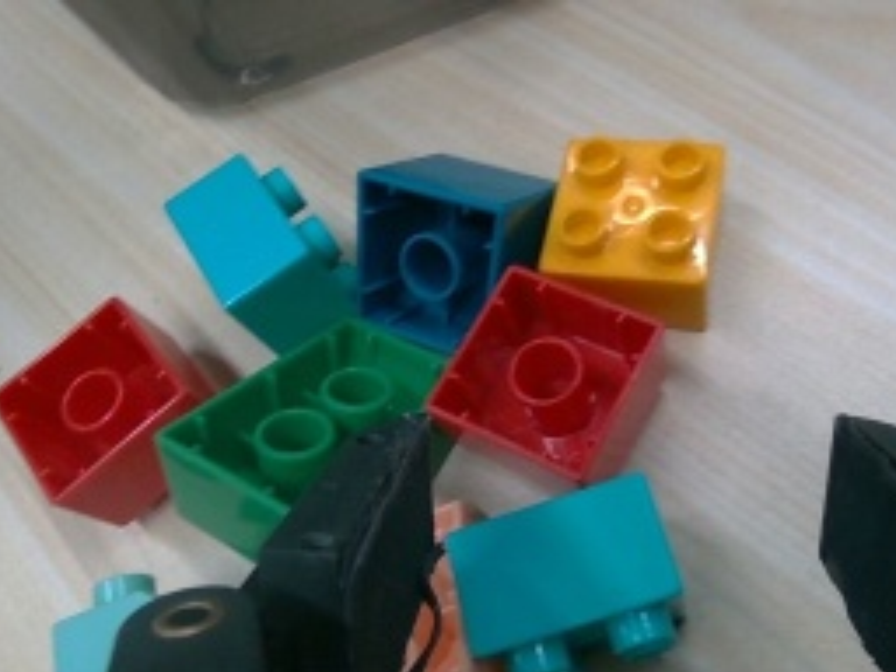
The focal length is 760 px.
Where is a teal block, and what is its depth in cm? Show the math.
Location: (565, 565)
Edges: (464, 622), (670, 555)
Size in the image = √((670 - 464)² + (622 - 555)²) = 217 px
Actual size ≈ 3.2 cm
Distance from the camera = focal length × actual size / size in the image = 760 × 3.2 / 217 = 11.2 cm
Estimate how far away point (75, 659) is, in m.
0.111
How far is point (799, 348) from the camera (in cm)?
14.9
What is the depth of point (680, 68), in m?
0.180
